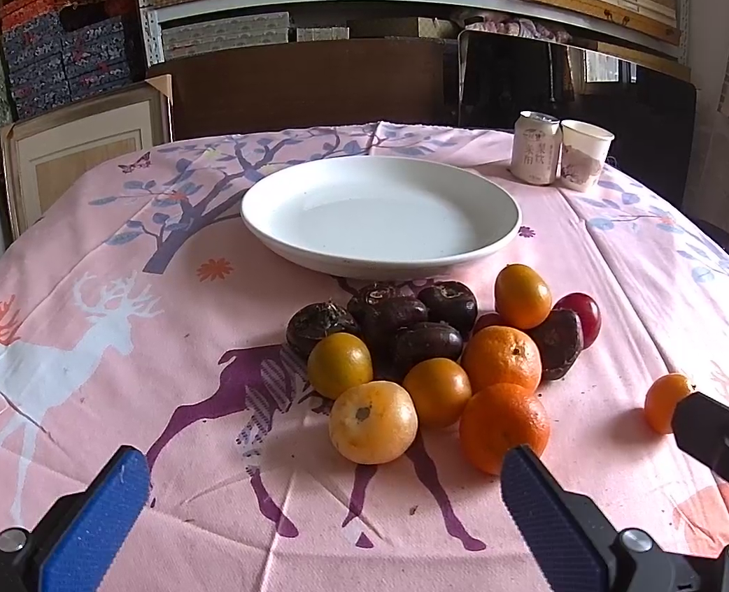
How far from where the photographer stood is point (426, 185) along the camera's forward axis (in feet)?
1.562

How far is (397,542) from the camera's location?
0.557 ft

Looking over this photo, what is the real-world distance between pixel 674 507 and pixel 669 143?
1573 millimetres

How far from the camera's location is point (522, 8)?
1.101 metres

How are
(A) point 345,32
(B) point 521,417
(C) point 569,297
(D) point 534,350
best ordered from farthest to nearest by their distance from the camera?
(A) point 345,32, (C) point 569,297, (D) point 534,350, (B) point 521,417

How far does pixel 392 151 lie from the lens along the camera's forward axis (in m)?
0.602

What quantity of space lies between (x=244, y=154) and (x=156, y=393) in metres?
0.457

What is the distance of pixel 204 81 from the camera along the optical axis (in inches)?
44.44

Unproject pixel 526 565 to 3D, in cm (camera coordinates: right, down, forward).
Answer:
(7.6, 11.8, 15.5)

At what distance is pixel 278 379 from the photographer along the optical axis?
254 mm

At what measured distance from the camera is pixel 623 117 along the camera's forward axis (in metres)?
1.190

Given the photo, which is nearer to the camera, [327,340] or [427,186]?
[327,340]

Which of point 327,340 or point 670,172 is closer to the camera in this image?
point 327,340

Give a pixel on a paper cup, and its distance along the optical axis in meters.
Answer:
[585,154], 0.485 meters

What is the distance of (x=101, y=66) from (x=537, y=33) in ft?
4.811

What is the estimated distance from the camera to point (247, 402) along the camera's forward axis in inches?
9.36

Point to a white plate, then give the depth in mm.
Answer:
(379, 217), 417 mm

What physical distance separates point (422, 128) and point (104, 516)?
2.458ft

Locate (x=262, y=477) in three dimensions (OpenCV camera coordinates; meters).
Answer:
(-0.051, 0.091, 0.198)

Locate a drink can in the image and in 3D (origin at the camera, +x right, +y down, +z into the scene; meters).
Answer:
[536, 147], at (0.224, -0.193, 0.503)
